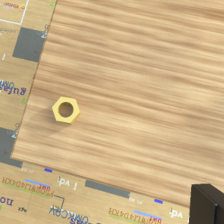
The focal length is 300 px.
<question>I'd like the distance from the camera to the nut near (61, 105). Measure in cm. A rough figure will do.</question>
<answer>23</answer>
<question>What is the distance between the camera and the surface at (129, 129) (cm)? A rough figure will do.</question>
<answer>24</answer>
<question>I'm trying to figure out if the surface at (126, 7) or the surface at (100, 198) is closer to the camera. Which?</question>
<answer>surface at (126, 7)</answer>
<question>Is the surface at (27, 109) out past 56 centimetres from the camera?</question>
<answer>no</answer>
